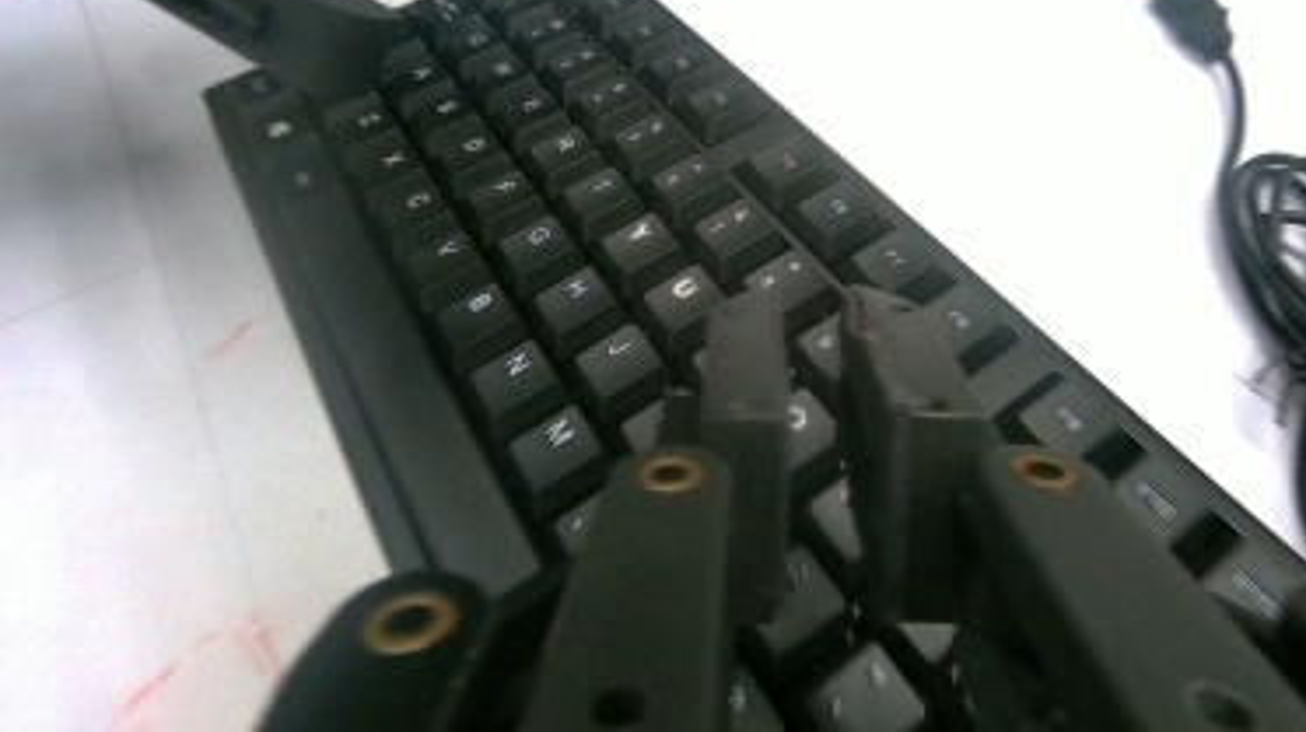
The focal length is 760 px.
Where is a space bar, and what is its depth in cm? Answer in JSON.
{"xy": [467, 527], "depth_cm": 13.6}
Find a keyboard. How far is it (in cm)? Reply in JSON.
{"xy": [516, 211], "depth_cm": 17.7}
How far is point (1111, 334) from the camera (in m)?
0.175
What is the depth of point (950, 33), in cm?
24.3
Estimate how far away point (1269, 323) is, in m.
0.172
